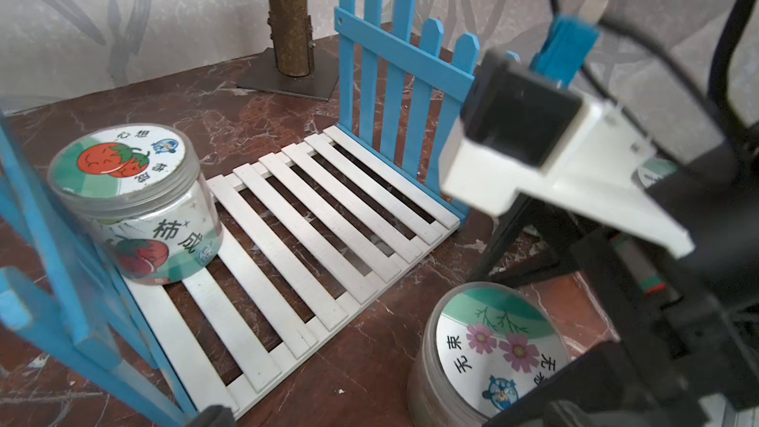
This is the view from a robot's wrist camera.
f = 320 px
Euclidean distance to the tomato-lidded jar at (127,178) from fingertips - 22.0 centimeters
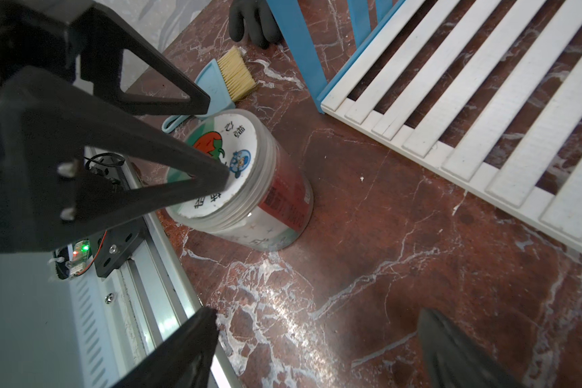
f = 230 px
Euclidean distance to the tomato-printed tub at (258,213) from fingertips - 7.5 centimeters
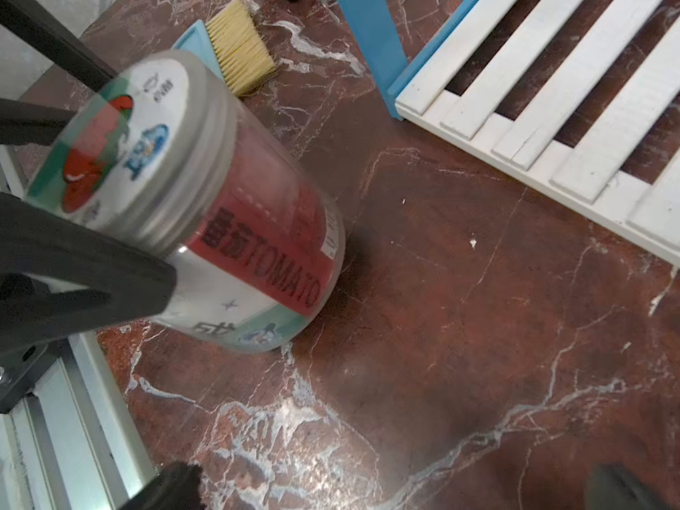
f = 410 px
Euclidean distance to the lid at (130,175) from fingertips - 10.5 centimeters
